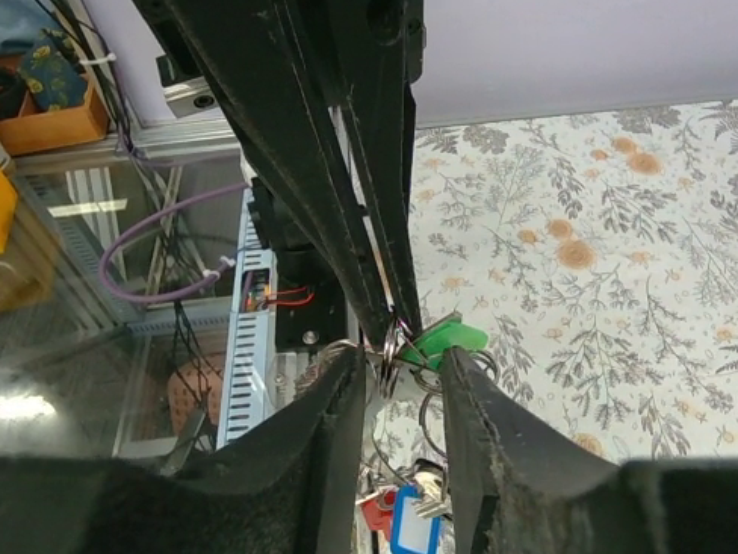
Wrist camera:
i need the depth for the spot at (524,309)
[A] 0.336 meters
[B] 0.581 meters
[B]
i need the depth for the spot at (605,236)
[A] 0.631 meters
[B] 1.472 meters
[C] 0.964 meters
[A]
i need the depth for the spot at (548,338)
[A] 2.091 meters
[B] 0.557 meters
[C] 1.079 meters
[B]
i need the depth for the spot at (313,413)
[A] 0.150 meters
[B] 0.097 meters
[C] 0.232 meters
[B]
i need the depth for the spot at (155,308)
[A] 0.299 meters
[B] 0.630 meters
[B]
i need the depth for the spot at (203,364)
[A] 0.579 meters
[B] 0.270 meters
[A]
